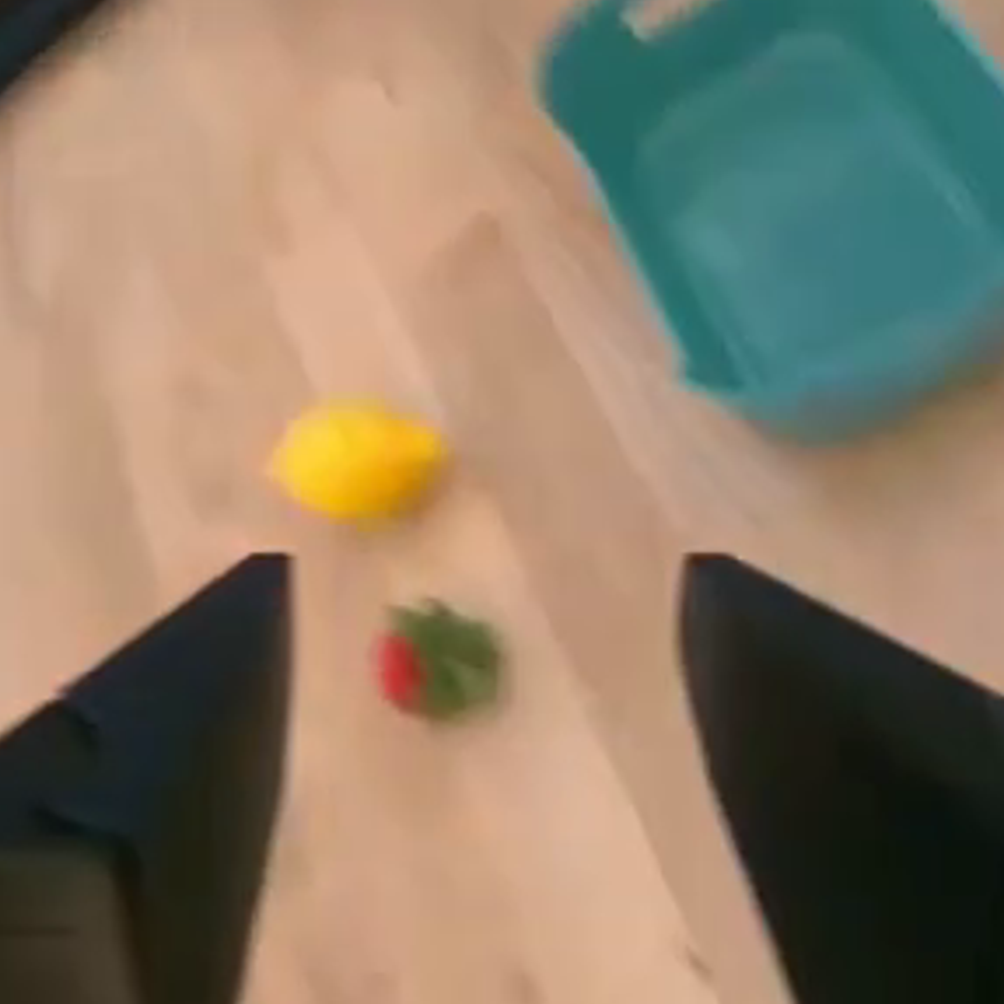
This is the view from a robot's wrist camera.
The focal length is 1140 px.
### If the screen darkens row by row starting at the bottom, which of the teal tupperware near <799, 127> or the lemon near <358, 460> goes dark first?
The lemon

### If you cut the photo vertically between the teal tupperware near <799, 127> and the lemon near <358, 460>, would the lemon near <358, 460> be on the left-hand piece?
Yes

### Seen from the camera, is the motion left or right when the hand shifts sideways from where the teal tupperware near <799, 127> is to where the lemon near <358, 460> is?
Left

